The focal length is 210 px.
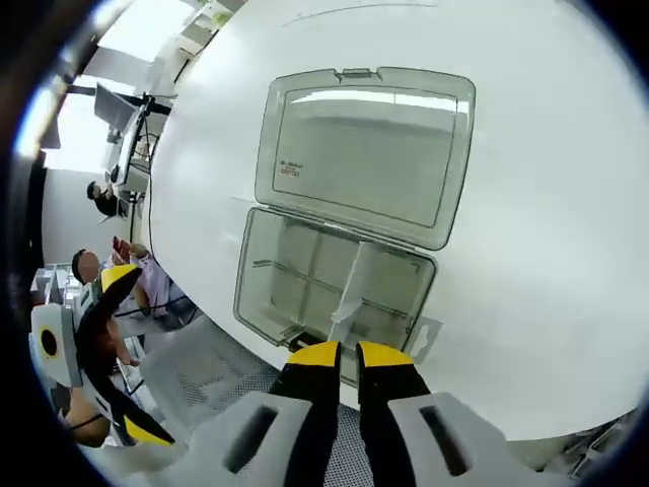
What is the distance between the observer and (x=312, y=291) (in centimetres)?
21.0

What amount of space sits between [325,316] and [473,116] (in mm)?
211

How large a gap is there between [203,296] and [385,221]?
317mm

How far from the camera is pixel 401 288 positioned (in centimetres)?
17.8

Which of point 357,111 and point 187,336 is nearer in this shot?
point 357,111

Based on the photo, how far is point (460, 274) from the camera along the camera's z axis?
15.9 centimetres

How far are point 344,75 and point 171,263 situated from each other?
45.6cm

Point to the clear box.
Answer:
[335, 294]

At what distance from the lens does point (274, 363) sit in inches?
9.35

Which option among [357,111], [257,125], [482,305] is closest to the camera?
[357,111]

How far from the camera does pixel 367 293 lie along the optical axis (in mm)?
189

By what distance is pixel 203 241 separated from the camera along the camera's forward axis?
290mm

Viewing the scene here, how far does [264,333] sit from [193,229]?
0.809ft

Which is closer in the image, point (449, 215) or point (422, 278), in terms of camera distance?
point (449, 215)

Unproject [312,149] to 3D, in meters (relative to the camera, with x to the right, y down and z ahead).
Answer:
(-0.023, -0.077, 0.157)

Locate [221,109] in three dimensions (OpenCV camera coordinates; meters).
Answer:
(-0.220, -0.252, 0.287)

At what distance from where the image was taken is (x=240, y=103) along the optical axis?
264 millimetres

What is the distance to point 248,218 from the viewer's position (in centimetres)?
18.2
